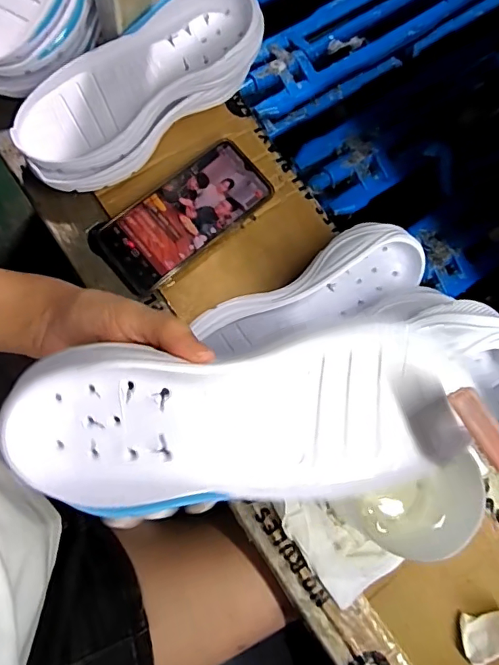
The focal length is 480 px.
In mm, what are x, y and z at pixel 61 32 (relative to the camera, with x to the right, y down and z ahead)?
(-172, -274, 415)

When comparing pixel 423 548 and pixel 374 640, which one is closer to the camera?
pixel 423 548

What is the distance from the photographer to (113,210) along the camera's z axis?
44.7 cm

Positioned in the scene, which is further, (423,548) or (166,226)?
(166,226)

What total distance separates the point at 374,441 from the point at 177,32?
382 mm

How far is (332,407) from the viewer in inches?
10.57

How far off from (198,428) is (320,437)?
67mm

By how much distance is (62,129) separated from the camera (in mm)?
420

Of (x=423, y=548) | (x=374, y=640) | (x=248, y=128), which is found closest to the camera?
(x=423, y=548)

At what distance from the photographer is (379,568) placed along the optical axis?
0.434 metres

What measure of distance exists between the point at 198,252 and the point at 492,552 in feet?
1.231

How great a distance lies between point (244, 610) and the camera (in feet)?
1.522

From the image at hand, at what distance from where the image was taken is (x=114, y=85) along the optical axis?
42.4 centimetres

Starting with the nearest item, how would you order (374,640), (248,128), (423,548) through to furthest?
(423,548) → (374,640) → (248,128)

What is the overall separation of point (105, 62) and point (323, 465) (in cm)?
39.1

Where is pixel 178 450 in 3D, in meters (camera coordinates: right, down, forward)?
(-0.038, 0.061, 0.256)

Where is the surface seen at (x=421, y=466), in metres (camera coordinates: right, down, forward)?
(0.092, 0.071, 0.274)

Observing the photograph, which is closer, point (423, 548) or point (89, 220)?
point (423, 548)

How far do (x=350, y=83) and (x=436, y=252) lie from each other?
1.271ft

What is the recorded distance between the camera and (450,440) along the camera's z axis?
273mm

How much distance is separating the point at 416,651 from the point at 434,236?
0.393 m

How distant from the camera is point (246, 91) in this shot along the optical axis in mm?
542

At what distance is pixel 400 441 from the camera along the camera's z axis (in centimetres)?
27.5
